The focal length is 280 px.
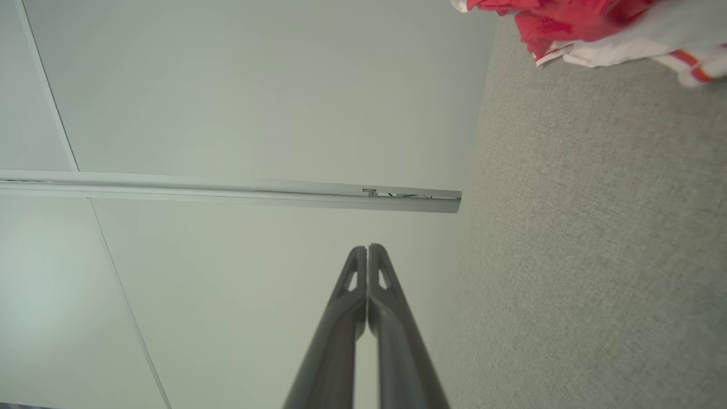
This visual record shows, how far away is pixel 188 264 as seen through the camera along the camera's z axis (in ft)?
2.78

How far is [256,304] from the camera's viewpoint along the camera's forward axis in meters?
0.91

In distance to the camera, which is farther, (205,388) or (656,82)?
(205,388)

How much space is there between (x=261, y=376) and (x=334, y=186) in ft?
2.62

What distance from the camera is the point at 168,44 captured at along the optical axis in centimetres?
60.2

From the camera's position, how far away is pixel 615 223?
0.15 meters

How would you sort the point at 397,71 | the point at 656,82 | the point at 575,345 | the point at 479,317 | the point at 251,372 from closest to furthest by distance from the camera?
the point at 656,82 < the point at 575,345 < the point at 479,317 < the point at 397,71 < the point at 251,372

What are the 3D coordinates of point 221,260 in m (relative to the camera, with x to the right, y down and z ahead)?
(-0.418, 0.101, 0.839)

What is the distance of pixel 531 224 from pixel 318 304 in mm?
761

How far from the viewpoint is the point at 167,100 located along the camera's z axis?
0.65 meters

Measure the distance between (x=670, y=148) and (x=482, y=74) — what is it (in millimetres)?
598

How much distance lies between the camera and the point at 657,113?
0.411 feet

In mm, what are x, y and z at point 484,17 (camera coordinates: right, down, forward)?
(257, -437, 572)

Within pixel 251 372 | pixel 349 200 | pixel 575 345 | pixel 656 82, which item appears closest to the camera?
pixel 656 82

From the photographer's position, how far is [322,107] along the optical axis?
2.147 feet

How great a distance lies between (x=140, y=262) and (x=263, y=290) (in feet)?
1.26

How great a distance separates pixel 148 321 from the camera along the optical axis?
3.113 feet

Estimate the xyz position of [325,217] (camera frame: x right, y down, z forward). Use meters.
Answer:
(-0.099, -0.024, 0.776)

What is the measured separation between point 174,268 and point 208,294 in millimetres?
129

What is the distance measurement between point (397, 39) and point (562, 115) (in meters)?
0.52

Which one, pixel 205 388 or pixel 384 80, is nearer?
pixel 384 80

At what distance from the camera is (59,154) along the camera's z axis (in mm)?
710

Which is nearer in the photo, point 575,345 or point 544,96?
point 575,345
